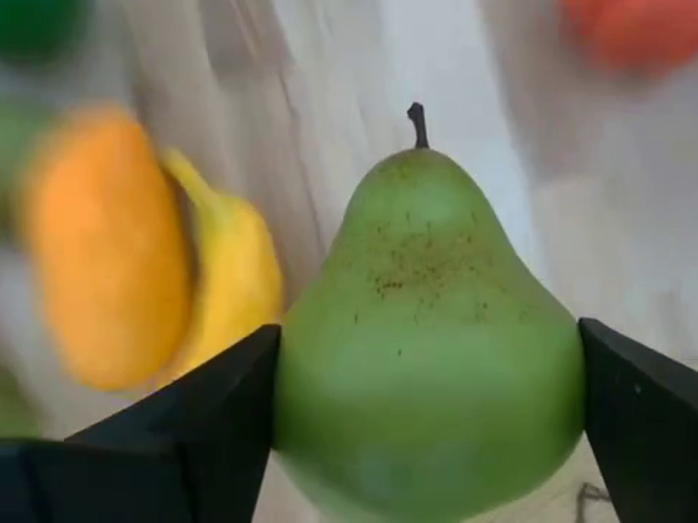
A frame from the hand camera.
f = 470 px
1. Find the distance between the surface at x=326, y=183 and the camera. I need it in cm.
23.1 cm or so.
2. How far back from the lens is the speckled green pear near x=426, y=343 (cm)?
8.2 cm, roughly.
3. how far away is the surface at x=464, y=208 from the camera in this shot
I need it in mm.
The camera is 96 mm from the surface at x=464, y=208.
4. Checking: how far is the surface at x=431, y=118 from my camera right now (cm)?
Approximately 22.7 cm.
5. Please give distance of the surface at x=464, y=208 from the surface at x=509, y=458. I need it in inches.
Around 1.9 in, point to point.
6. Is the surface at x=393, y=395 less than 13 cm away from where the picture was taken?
yes
